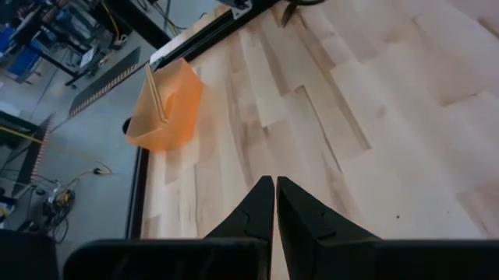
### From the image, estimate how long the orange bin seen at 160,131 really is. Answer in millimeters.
Roughly 207 mm.

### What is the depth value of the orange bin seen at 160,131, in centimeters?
Around 46.3 cm.

